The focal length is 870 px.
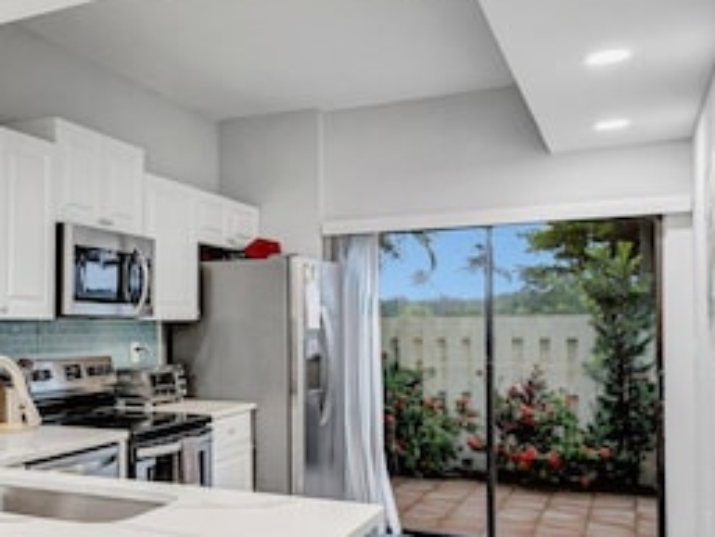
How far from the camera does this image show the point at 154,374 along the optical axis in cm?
459

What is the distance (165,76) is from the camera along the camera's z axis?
15.8 ft

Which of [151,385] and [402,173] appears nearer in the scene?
[151,385]

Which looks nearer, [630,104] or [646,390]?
[630,104]

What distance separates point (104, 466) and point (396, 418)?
267 centimetres

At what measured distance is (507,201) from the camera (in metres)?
5.44

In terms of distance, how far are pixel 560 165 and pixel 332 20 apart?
1.84 metres

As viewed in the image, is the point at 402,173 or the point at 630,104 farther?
the point at 402,173

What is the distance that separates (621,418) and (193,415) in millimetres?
2581

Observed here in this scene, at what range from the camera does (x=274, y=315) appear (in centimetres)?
498

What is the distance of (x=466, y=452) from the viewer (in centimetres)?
559

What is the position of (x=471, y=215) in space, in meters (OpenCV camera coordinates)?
(0.62, -0.30, 5.48)

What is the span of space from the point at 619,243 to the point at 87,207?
10.1 feet

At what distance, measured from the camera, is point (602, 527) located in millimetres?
5454

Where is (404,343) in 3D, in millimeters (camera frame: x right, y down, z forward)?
(258, 481, 5696)

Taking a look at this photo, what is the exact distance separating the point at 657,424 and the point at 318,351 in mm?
1917

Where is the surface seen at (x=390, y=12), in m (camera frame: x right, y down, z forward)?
(0.12, -1.15, 4.13)

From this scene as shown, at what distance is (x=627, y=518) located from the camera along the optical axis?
17.8 feet

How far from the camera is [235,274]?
5074 millimetres

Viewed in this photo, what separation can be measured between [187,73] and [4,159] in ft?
5.44

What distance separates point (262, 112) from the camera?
5736 millimetres
